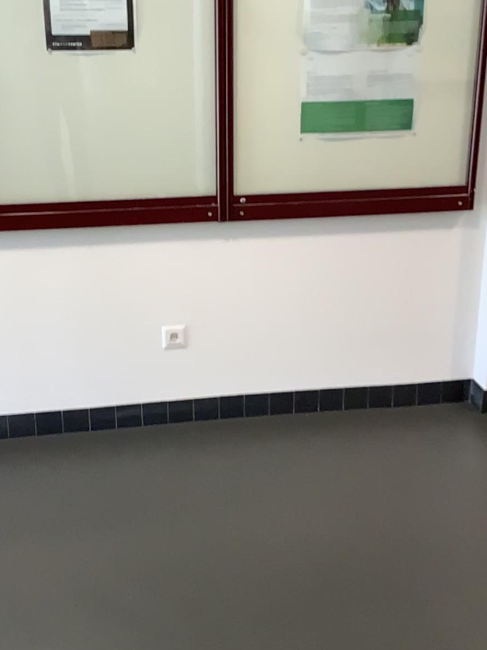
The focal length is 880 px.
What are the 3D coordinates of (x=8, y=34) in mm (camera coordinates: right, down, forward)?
(-751, -927, 2729)

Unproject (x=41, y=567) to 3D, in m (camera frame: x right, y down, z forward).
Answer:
(-0.58, 0.69, 2.53)

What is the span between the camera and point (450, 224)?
3.27 m

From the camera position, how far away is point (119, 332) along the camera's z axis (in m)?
3.18

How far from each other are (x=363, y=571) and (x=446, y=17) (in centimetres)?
183

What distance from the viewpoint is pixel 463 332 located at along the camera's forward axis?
11.3 feet

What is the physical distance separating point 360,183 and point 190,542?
1.37 metres

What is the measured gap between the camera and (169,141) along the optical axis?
9.68 feet

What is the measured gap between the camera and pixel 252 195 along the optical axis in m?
3.06

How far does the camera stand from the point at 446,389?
11.5 feet

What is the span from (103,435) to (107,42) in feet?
4.62

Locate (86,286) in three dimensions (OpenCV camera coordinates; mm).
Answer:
(-556, -137, 3100)

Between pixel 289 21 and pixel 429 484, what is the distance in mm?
1605

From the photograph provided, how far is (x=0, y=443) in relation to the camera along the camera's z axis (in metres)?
3.19

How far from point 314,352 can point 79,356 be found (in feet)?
2.89

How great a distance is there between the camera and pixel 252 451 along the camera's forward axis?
3.18m

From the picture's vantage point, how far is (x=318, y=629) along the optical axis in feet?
7.55
